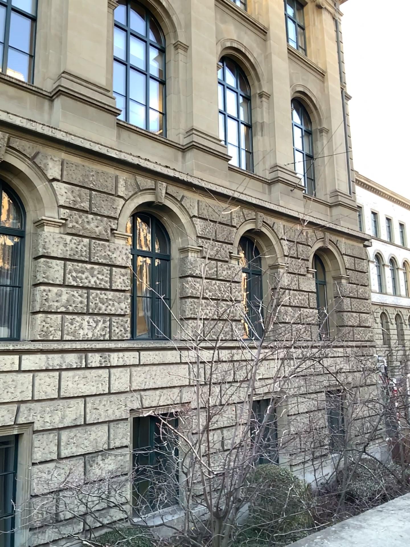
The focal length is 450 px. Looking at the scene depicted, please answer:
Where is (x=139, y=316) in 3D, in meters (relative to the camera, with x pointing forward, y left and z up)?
(2.52, 0.36, -0.27)

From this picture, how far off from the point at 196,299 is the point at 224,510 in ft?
3.07

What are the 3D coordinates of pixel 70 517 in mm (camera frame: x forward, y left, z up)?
(2293, 676, -1261)

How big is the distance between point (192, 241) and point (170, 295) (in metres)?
0.27

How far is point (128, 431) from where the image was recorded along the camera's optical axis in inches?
98.9

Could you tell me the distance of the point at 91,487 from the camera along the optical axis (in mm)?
2350

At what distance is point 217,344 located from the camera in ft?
6.38

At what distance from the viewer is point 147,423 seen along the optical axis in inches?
98.9

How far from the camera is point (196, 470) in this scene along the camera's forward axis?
2.04 m

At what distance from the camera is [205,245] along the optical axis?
2.16 meters

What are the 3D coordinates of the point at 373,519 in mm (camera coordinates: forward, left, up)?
(1989, -744, -1103)

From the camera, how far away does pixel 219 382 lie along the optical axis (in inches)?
80.9

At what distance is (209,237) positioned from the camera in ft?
7.11

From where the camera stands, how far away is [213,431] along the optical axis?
6.57 feet
